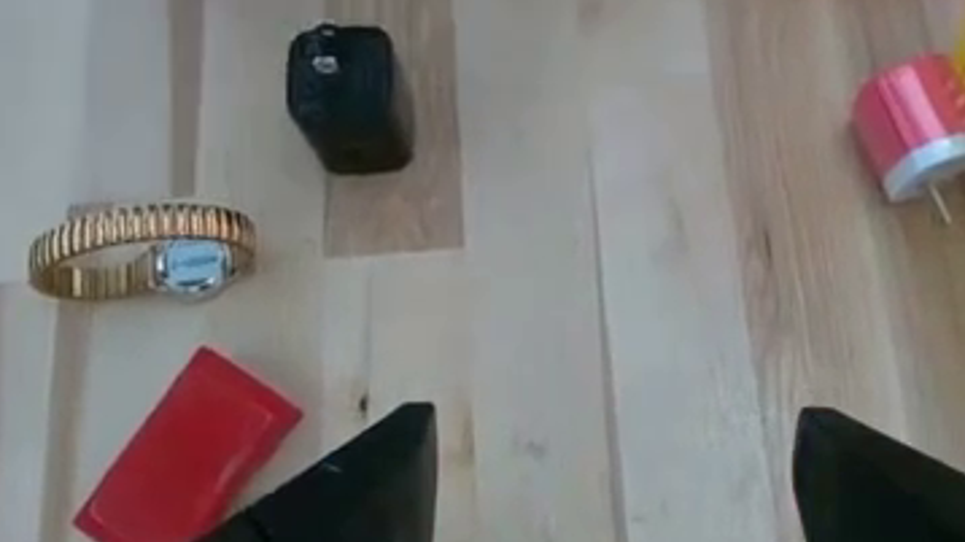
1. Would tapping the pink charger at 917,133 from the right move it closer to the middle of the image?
Yes.
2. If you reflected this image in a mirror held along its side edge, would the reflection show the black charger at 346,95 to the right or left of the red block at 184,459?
Left.
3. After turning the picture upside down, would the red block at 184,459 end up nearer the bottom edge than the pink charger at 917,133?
No.
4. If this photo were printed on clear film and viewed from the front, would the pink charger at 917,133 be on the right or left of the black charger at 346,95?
Right.
